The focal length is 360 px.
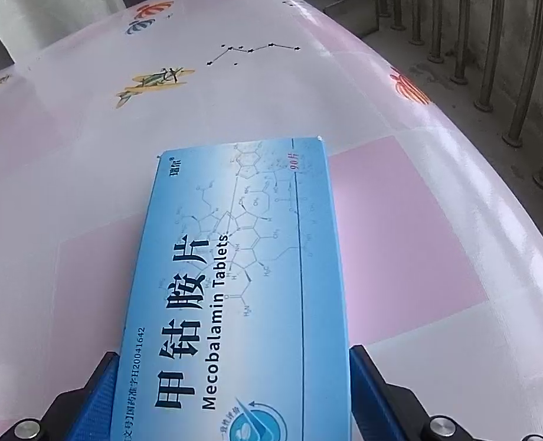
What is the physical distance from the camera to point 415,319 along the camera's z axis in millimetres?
124

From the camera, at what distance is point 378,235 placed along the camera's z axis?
15.0 cm

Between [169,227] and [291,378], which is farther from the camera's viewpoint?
[169,227]

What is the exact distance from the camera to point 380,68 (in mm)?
232

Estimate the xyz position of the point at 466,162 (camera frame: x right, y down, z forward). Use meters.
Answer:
(0.101, -0.033, 0.168)

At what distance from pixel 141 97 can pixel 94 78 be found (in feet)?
0.370

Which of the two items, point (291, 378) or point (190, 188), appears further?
point (190, 188)

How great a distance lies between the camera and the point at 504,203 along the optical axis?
0.151m

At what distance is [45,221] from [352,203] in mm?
186

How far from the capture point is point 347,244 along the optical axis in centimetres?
15.0

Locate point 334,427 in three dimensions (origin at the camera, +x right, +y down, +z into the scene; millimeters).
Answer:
(17, 50, 79)

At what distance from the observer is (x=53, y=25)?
728 mm

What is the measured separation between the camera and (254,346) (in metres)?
0.093

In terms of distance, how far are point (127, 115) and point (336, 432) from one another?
25.6cm

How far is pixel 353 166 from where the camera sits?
0.176 m

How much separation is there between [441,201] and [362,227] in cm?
4.1

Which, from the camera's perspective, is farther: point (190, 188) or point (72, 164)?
point (72, 164)

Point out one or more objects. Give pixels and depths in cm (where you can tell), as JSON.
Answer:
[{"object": "blue medicine box", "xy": [236, 288], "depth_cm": 10.5}, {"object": "metal railing", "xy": [531, 52]}]
